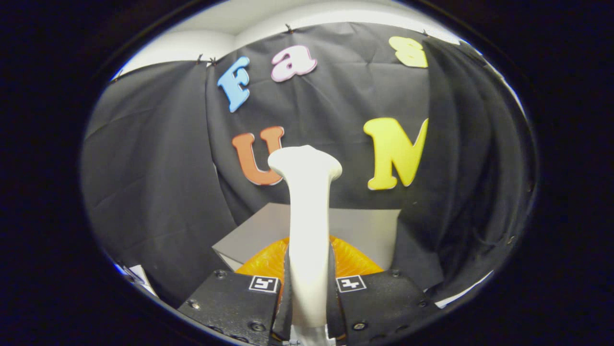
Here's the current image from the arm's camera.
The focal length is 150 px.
Is the spot at 390,262 nearer to the point the photo was taken from than the spot at 239,256? Reply YES or NO.
YES
Which is closest to the camera between the spot at 376,277 and the spot at 312,123?
spot at 376,277
Is the spot at 180,186 out past 20cm from the camera? Reply YES or NO.
YES
